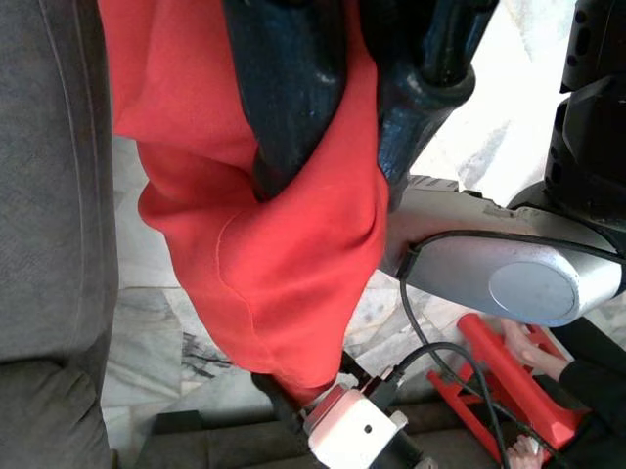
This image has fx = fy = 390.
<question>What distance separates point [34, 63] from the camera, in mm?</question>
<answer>Close to 322 millimetres.</answer>
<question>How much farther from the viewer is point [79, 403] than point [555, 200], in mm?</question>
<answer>Around 145 millimetres, I think.</answer>
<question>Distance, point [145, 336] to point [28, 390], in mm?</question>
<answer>I'd say 607 millimetres.</answer>
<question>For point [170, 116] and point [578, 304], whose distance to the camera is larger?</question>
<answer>Point [578, 304] is the more distant one.</answer>
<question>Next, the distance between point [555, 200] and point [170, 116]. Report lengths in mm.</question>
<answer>That's roughly 300 millimetres.</answer>
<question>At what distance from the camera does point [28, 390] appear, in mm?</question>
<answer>Estimated at 422 millimetres.</answer>
